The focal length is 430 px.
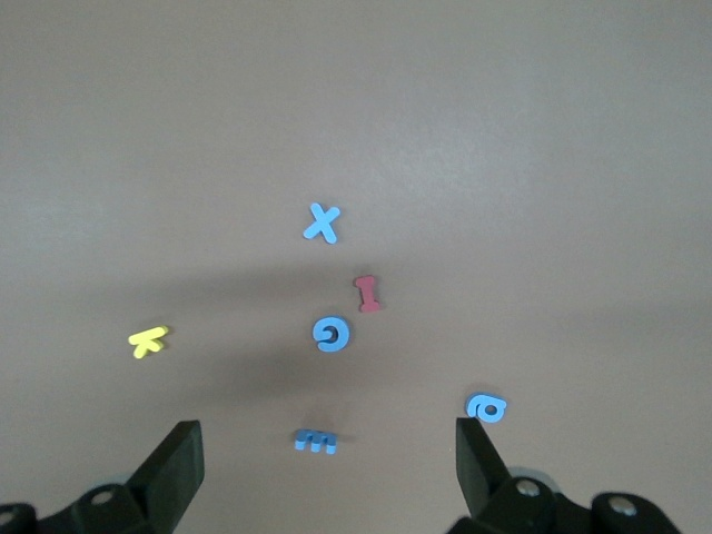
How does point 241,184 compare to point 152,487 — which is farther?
point 241,184

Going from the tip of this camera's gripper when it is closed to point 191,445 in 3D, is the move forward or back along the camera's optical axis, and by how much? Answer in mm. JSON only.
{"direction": "back", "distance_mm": 23}

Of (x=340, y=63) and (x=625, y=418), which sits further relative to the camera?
(x=625, y=418)

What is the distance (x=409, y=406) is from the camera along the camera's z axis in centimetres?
40.1

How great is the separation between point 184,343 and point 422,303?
0.725ft

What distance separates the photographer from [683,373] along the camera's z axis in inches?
15.58

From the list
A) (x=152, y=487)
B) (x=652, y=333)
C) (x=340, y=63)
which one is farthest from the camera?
(x=652, y=333)

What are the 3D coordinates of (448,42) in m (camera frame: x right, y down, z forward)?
(0.077, -0.193, 0.365)

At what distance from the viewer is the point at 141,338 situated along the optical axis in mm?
387

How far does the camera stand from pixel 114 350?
0.395 metres

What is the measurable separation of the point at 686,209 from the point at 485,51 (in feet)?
0.745

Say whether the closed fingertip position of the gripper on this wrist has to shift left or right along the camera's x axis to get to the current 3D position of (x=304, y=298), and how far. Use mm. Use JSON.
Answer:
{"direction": "left", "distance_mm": 38}

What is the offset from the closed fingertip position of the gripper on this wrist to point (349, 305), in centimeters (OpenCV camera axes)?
(0.3, -2.7, 22.8)

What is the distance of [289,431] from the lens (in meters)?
0.404

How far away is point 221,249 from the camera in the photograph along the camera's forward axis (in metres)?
0.386

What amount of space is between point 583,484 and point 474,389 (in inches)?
5.64

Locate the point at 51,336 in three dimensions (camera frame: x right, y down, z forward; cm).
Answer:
(-28.4, 6.3, 39.4)

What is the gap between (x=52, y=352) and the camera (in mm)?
396

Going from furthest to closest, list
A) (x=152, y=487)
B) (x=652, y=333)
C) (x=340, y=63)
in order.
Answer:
1. (x=652, y=333)
2. (x=340, y=63)
3. (x=152, y=487)

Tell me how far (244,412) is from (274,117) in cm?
26.9

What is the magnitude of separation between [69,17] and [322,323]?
340 mm

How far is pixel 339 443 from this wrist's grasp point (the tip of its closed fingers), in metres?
0.263

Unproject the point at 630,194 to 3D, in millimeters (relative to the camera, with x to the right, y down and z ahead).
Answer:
(241, -66, 378)

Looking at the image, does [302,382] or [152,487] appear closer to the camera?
[152,487]

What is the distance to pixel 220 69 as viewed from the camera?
0.369 meters

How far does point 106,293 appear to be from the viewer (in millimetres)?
390

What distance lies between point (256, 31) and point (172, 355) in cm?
29.6
